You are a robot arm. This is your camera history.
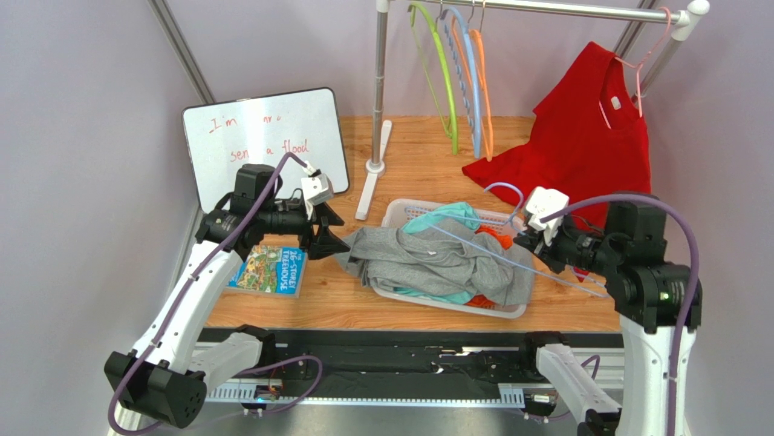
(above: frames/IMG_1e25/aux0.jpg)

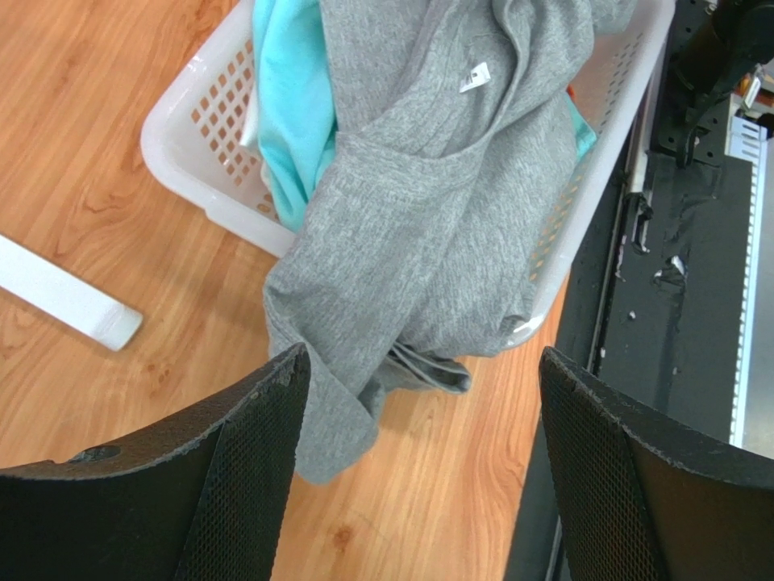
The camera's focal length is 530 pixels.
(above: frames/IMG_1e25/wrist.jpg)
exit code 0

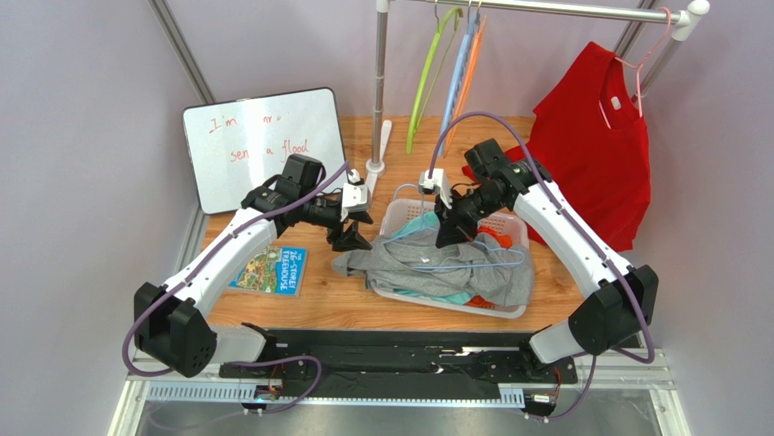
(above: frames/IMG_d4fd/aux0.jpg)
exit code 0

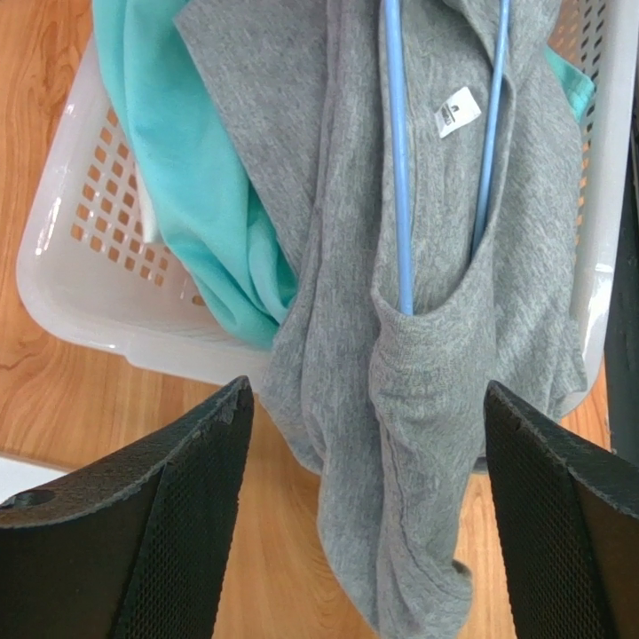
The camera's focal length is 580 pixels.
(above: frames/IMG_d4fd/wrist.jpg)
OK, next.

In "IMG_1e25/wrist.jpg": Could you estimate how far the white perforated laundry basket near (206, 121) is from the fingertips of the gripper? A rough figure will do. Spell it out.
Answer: Twenty-seven centimetres.
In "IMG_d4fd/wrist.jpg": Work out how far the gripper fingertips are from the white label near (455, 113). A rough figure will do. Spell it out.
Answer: Thirteen centimetres.
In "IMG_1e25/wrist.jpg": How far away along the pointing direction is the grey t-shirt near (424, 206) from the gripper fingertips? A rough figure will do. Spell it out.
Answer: Twelve centimetres.
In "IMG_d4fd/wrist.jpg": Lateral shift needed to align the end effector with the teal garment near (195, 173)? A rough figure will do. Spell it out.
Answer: Eight centimetres to the left.
